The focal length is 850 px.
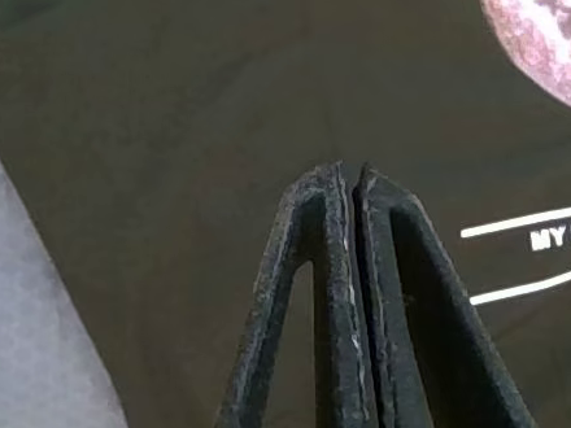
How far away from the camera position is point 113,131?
10.10 inches

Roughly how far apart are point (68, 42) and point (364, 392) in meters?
0.19

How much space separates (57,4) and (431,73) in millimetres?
121

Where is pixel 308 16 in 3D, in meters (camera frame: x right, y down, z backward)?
(0.007, -0.062, -0.265)

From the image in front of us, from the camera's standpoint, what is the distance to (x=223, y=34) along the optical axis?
10.17 inches

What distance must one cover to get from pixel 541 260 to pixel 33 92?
0.18 m

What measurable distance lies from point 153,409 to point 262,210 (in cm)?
8.0

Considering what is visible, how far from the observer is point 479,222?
29.5cm

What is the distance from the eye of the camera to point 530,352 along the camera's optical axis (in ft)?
1.03

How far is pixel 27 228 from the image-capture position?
0.884 ft

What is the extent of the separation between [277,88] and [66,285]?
0.09 meters

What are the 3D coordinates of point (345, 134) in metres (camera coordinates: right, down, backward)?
(0.020, -0.026, -0.277)

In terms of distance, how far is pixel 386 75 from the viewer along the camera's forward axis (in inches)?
10.92

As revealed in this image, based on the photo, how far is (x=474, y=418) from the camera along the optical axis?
91mm

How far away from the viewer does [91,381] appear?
0.29 m

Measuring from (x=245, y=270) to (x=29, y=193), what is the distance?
7.2 centimetres

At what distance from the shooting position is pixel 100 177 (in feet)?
0.85

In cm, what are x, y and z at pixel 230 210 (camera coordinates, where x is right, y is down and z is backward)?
(-1.8, -0.1, -26.9)
